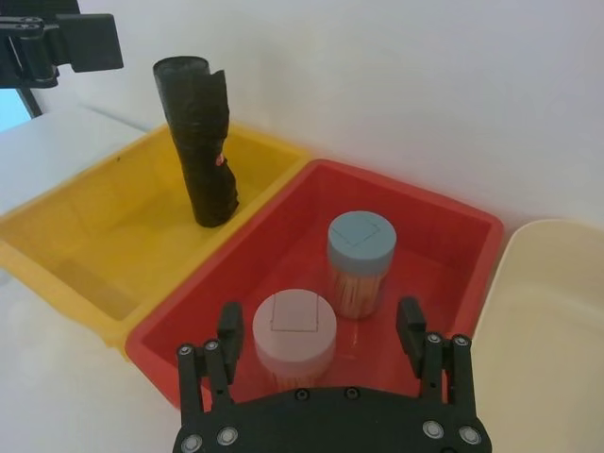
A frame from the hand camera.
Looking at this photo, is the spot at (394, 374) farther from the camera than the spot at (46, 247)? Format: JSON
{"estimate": false}
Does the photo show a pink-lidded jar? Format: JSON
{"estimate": true}
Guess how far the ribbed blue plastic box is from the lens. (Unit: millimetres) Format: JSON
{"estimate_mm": null}
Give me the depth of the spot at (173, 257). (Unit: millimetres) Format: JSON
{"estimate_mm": 391}
